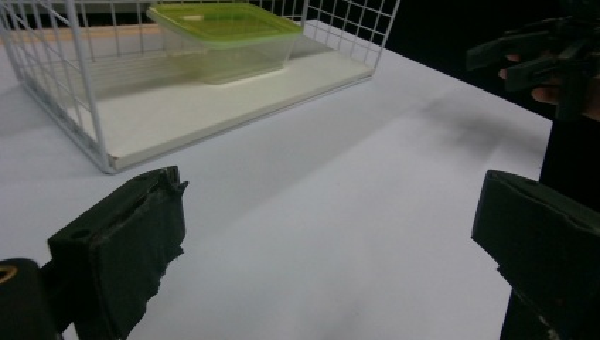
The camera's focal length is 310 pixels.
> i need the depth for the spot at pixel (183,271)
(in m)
0.173 m or so.
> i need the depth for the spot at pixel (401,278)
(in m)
0.200 m or so.
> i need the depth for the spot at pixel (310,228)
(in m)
0.217 m or so.
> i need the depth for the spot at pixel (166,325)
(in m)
0.149 m or so.
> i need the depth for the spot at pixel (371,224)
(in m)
0.232 m or so.
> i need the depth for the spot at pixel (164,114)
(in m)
0.264 m or so.
